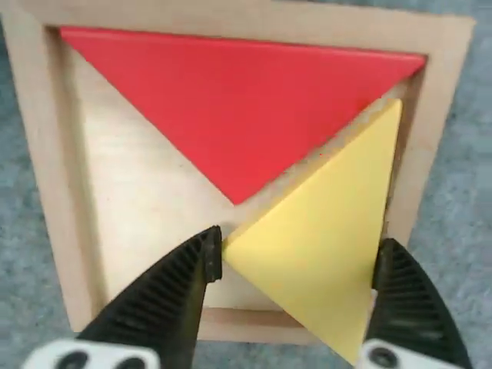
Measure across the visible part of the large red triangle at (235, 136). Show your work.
Real size ≈ 5.1 cm
Opposite edges: (230, 199), (243, 40)
Size in pixels = √((243 - 230)² + (199 - 40)²) = 160 px
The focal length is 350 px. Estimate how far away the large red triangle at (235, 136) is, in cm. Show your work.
Depth = focal length × real size / size in pixels = 350 × 5.1 / 160 = 11.2 cm
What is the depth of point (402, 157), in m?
0.119
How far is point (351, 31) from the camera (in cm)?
10.1
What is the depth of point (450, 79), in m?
0.108
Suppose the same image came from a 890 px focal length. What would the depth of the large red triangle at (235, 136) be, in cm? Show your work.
Depth = focal length × real size / size in pixels = 890 × 5.1 / 160 = 28.4 cm
